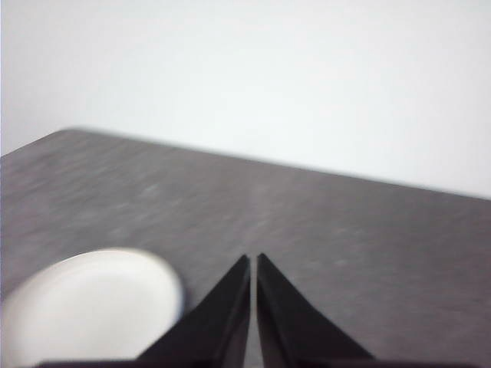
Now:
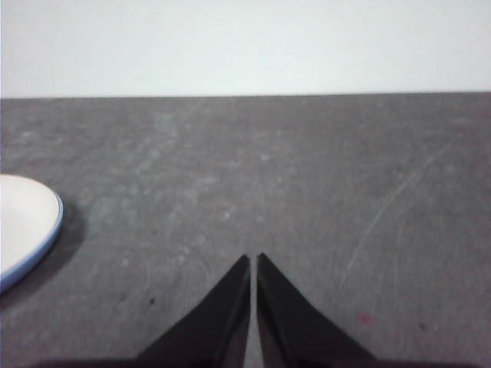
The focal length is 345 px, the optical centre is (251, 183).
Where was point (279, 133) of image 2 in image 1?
[362, 229]
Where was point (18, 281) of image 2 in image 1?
hidden
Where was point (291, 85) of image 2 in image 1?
[381, 169]
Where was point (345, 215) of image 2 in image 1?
[410, 351]
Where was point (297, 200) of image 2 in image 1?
[369, 322]
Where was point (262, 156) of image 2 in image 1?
[344, 258]
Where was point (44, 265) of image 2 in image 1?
hidden
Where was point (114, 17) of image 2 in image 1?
[233, 92]
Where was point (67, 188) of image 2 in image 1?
[184, 260]
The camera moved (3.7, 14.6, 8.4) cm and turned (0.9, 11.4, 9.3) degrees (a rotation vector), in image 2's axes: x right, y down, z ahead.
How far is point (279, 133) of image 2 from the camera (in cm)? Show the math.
Same point in image 1: (362, 229)
Lens distortion: small
Corrected for the turn = (362, 229) rotated by (-0.9, -11.4, -9.3) degrees = (296, 220)
Parallax in y = 220 - 133 = 87 px
Pixels from centre = 220 - 183 = 37 px
Depth = (focal length * move down - pixels from centre * move ahead) / parallax = (345 * 14.6 - 37 * 8.4) / 87 = (5037 - 310.8) / 87 = 4726.2 / 87 = 54.3 cm
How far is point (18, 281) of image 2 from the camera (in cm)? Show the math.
Same point in image 1: hidden, so can't triangulate
Depth ~ 29.1 cm
